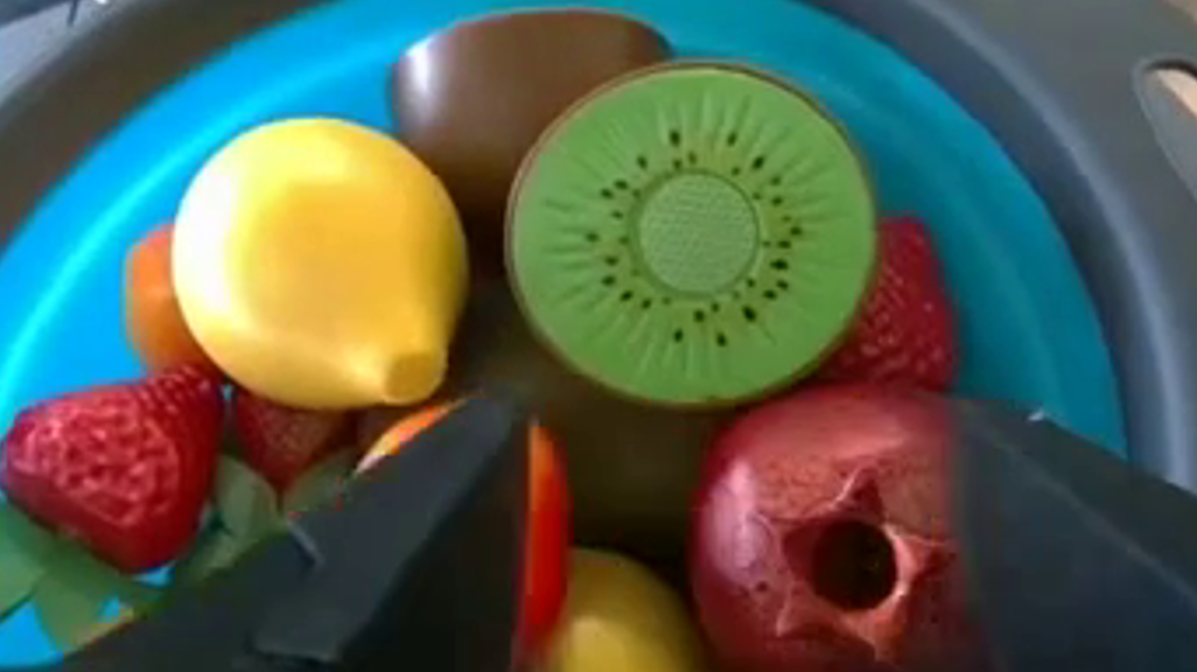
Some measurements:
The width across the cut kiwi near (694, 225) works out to 51 millimeters.
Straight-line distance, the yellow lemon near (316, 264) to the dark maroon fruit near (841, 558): 80 millimeters.
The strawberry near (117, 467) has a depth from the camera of 164 millimeters.
